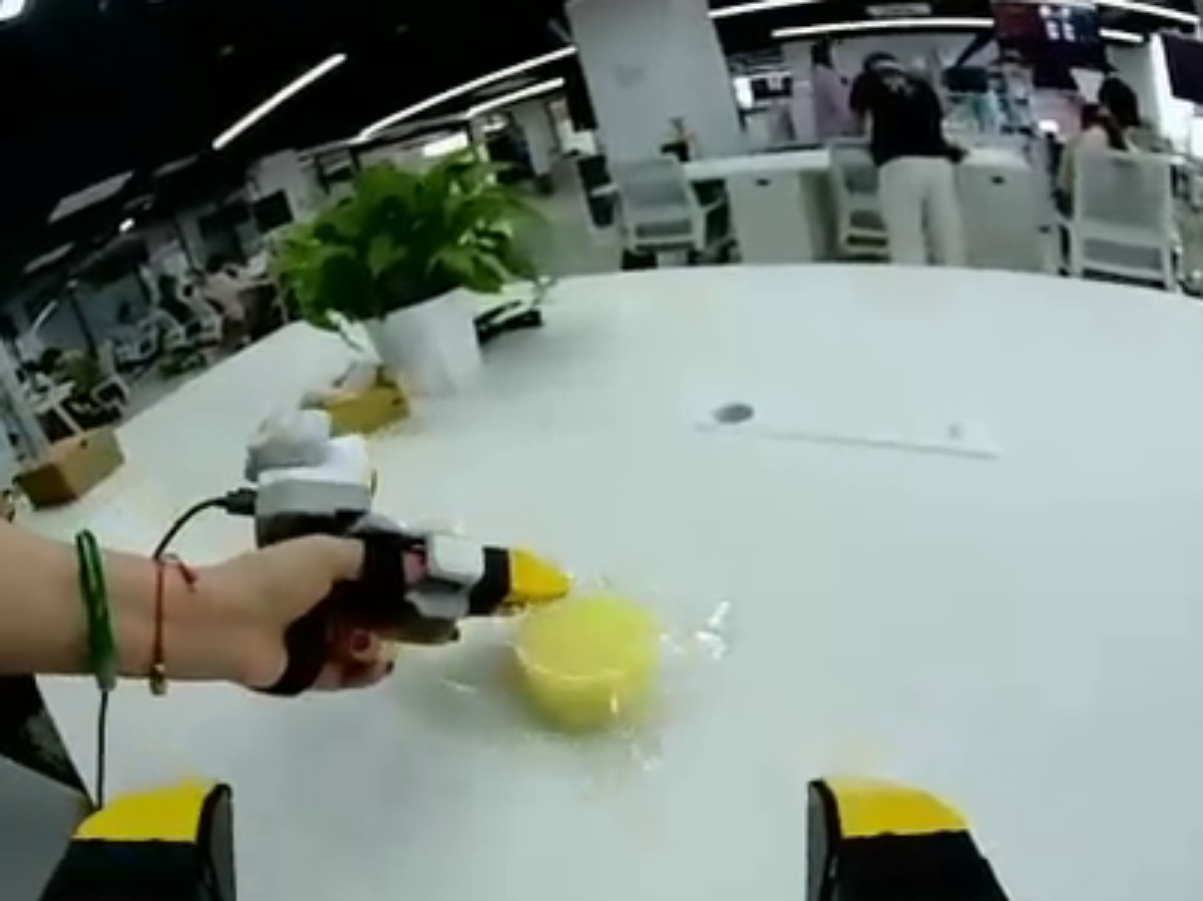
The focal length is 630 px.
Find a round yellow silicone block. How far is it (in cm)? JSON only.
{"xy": [591, 645], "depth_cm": 32.7}
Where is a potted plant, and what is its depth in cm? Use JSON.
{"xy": [417, 240], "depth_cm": 74.1}
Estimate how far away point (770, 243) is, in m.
2.79
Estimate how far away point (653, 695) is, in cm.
33.4
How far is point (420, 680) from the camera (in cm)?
39.6
